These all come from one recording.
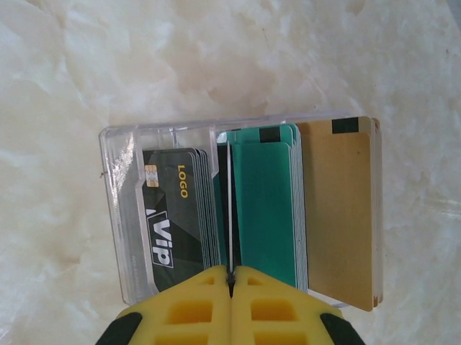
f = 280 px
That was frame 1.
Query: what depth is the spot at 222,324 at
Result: Somewhere near 6.0 centimetres.
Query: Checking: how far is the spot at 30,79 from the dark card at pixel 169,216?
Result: I get 10.1 centimetres.
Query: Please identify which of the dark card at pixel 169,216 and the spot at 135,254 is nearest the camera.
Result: Closer: the dark card at pixel 169,216
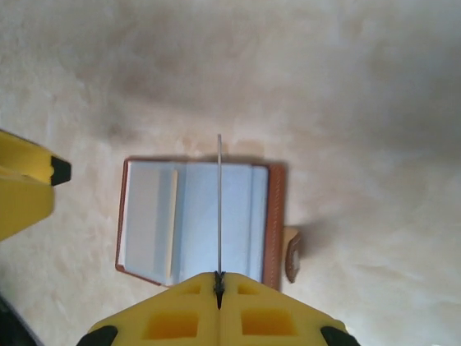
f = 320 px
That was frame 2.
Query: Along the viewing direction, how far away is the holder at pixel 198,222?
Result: Roughly 23.9 centimetres.
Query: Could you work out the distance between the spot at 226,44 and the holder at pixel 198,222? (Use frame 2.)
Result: Roughly 13.7 centimetres.
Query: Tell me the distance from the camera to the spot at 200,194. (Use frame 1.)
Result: Roughly 12.9 centimetres from the viewpoint.
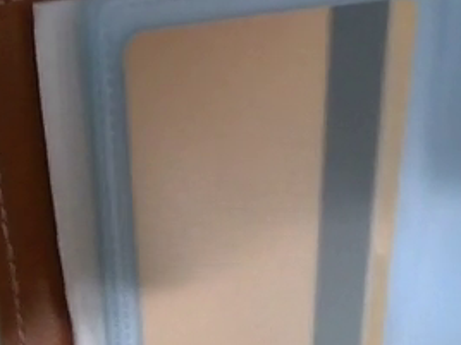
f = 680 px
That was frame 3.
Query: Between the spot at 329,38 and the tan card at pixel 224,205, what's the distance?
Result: It's about 3.2 centimetres.
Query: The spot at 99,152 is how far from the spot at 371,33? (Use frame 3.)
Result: That's roughly 5.1 centimetres.
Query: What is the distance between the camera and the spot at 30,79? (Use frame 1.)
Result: I'd say 14.4 centimetres.
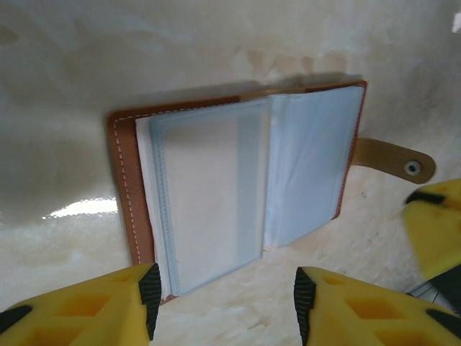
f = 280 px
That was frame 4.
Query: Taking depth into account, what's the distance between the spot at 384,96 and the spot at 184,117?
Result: ~16.4 centimetres
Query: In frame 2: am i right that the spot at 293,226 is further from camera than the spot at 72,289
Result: No
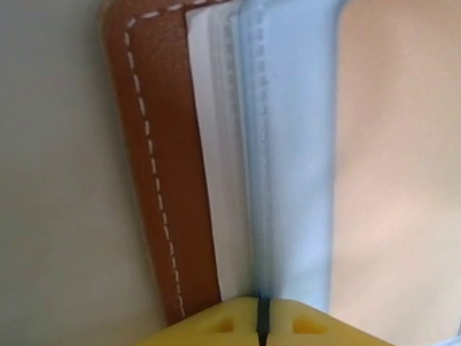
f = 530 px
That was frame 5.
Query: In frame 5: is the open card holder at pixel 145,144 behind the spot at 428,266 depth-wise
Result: No
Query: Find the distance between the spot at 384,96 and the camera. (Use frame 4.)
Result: About 20.5 centimetres.
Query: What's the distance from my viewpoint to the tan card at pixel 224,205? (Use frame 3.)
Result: Maybe 11.0 centimetres.
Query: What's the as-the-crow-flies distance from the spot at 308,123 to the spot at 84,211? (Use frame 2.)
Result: Roughly 24.8 centimetres in a straight line.
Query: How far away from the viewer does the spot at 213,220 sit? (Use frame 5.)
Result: It's roughly 7.9 centimetres from the lens.
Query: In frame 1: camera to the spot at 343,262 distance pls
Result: Roughly 13.9 centimetres.
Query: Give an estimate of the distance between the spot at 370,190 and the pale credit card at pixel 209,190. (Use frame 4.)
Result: About 17.9 centimetres.
